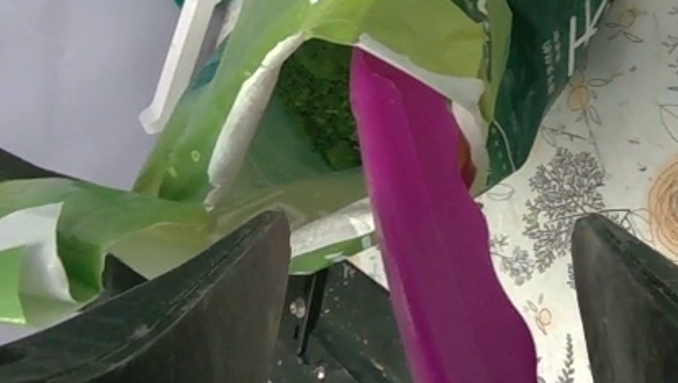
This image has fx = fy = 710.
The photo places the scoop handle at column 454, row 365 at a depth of 5.2 inches.
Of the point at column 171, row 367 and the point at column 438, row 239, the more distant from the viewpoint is the point at column 438, row 239.
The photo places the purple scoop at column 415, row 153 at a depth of 6.5 inches.
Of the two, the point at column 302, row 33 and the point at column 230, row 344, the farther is the point at column 302, row 33.
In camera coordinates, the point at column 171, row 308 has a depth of 3.8 inches.
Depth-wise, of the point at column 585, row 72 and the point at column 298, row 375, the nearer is the point at column 585, row 72.
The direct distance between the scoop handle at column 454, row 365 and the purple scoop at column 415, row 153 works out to 2.1 inches.
